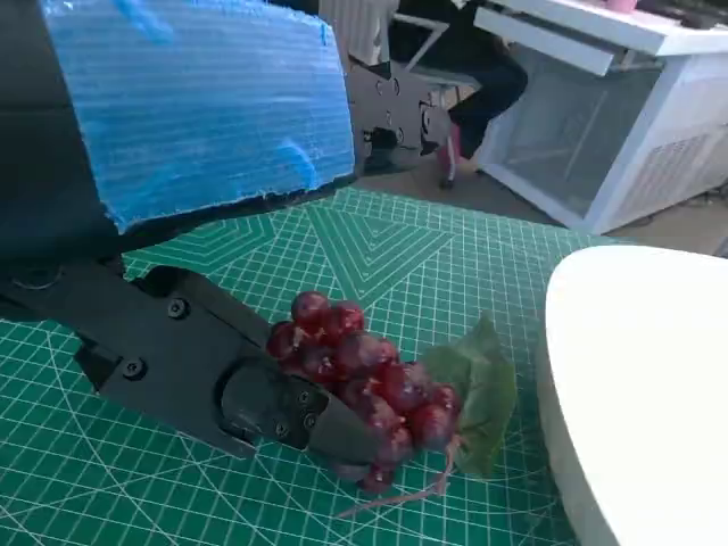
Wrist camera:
Between the matt green leaf and the spot at (480, 156), which is nearer the lens? -> matt green leaf
